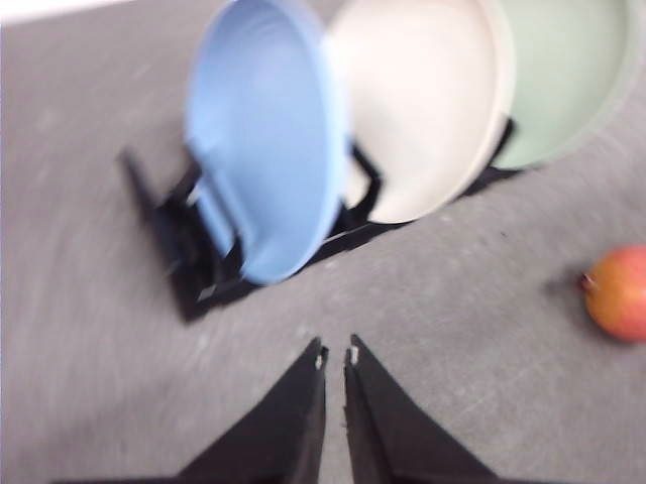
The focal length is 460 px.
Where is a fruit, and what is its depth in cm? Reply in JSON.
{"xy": [613, 286], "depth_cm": 35.7}
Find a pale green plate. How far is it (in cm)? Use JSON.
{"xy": [577, 45], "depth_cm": 42.0}
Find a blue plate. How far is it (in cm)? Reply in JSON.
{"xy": [265, 135], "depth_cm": 37.5}
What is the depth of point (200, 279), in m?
0.365
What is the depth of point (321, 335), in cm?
37.1
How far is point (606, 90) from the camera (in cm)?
39.4
